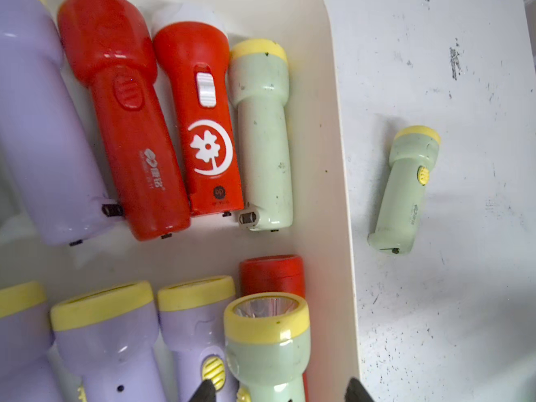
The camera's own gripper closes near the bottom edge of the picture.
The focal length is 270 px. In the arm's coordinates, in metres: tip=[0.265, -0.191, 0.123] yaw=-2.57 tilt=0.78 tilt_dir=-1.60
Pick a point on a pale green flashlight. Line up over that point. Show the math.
Pale green flashlight: at (416, 142)
Going straight down, the gripper lands at: (239, 362)
Offset right in the picture ≈ 0.192 m
Offset up in the picture ≈ 0.160 m
Picture right, in the arm's axes = (cos(yaw), sin(yaw)) = (cos(-2.57), sin(-2.57)) = (-0.841, -0.541)
Picture up, in the arm's axes = (-sin(yaw), cos(yaw)) = (0.541, -0.841)
Move = offset right × picture right + offset up × picture up = 0.192 × (-0.841, -0.541) + 0.160 × (0.541, -0.841) = (-0.075, -0.238) m
New position = tip + move = (0.265, -0.191) + (-0.075, -0.238) = (0.190, -0.429) m
Length of the move = √((-0.075)² + (-0.238)²) = 0.250 m
Already lined up (within 0.02 m)? 0.250 ≥ 0.02, so no
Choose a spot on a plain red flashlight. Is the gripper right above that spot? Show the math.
Plain red flashlight: at (106, 39)
Going straight down, the gripper lands at: (239, 362)
Offset right in the picture ≈ -0.065 m
Offset up in the picture ≈ 0.151 m
Picture right, in the arm's axes = (cos(yaw), sin(yaw)) = (cos(-2.57), sin(-2.57)) = (-0.841, -0.541)
Picture up, in the arm's axes = (-sin(yaw), cos(yaw)) = (0.541, -0.841)
Move = offset right × picture right + offset up × picture up = -0.065 × (-0.841, -0.541) + 0.151 × (0.541, -0.841) = (0.136, -0.092) m
New position = tip + move = (0.265, -0.191) + (0.136, -0.092) = (0.401, -0.283) m
Length of the move = √(0.136² + (-0.092)²) = 0.164 m
Lined up (within 0.02 m)? 0.164 ≥ 0.02, so no
